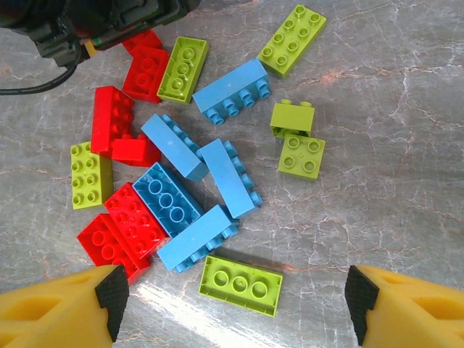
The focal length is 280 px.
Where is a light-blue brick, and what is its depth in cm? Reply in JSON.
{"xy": [237, 90], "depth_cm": 23.4}
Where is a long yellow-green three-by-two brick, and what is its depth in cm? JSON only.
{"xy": [303, 25], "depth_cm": 25.5}
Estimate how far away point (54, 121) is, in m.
0.313
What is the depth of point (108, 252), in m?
0.249
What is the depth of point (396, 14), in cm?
24.6
